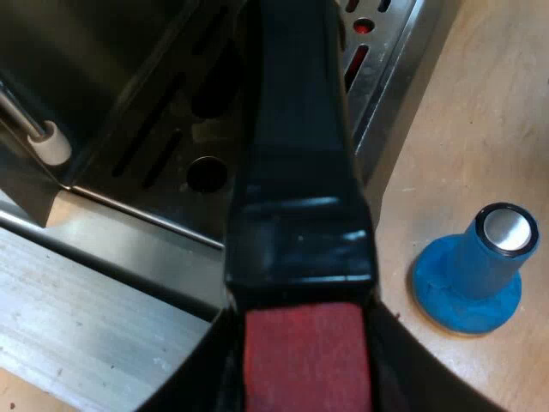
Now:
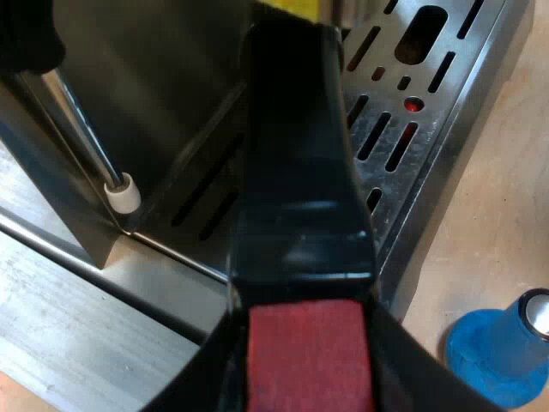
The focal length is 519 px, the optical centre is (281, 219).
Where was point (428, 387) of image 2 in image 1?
on the gripper
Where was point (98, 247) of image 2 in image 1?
[37, 205]
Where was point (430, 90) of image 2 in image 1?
[380, 9]
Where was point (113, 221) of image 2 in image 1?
[49, 175]
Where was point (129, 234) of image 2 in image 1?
[68, 189]
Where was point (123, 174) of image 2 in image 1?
[46, 122]
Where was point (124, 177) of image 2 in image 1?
[47, 125]
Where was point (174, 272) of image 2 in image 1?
[119, 224]
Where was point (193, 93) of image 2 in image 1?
[121, 31]
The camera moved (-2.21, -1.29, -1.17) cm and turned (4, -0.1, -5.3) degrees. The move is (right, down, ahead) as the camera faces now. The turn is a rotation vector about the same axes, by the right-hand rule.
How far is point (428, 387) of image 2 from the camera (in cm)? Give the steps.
In image 1: it moves with the camera, so can't triangulate
Estimated depth ≈ 7.8 cm
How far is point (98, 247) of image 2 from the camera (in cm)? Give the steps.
In image 1: (37, 205)
Lens distortion: small
Corrected for the turn = (37, 205) rotated by (-4, 0.1, 5.3) degrees = (39, 219)
Shift in x = 39 - 98 = -59 px
Pixels from centre = 39 - 281 = -242 px
Depth = (focal length · move right - pixels from centre · move ahead) / shift = (519 · (-2.21) - (-242) · (-1.17)) / (-59) = (-1146.99 - 283.14) / (-59) = -1430.13 / (-59) = 24.2 cm
